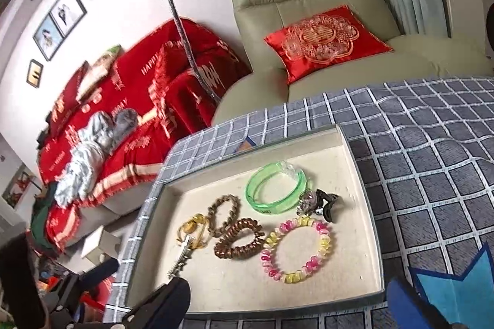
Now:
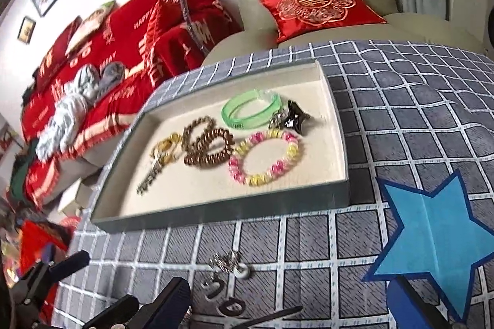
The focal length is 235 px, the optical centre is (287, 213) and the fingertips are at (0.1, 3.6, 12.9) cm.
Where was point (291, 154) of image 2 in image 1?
[324, 249]
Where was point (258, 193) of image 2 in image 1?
[298, 307]
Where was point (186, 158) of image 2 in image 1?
[216, 250]
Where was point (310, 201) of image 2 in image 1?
[347, 303]
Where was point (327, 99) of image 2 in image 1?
[353, 174]
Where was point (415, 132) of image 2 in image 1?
[445, 204]
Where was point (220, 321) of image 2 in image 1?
out of view
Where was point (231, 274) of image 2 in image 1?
out of view
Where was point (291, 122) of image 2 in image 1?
[320, 210]
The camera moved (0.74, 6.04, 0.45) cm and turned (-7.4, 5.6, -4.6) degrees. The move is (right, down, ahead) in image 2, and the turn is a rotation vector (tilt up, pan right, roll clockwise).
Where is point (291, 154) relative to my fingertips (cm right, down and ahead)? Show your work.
Same point in image 1: (324, 249)
Lens distortion: small
Corrected for the turn = (324, 249) rotated by (7.4, -5.6, 4.6) degrees = (299, 220)
Parallax in y = 220 - 154 = 66 px
Pixels from centre = 220 - 213 = 7 px
Depth = (focal length * move down - pixels from centre * move ahead) / parallax = (235 * 6.04 - 7 * 0.45) / 66 = (1419.4 - 3.15) / 66 = 1416.25 / 66 = 21.5 cm
Right of the camera = (x - centre x) * depth / focal length = (291 - 287) * 21.5 / 235 = 0.4 cm
Down from the camera = (y - centre y) * depth / focal length = (154 - 213) * 21.5 / 235 = -5.4 cm
From the fingertips = (right, down, depth) - fingertips = (0.4, -5.4, 21.5) - (0.1, 3.6, 12.9) = (0.3, -9.0, 8.6) cm
Between the fingers? no
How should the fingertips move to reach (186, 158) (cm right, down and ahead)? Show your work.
Same point in image 1: (216, 250)
Lens distortion: too large to triangulate
Depth by eye ≈ 23.3 cm
Right of the camera ≈ -11.0 cm
Down from the camera ≈ -5.9 cm
From the fingertips = (right, down, depth) - fingertips = (-11.0, -5.9, 23.3) - (0.1, 3.6, 12.9) = (-11.1, -9.5, 10.4) cm
Between the fingers? no
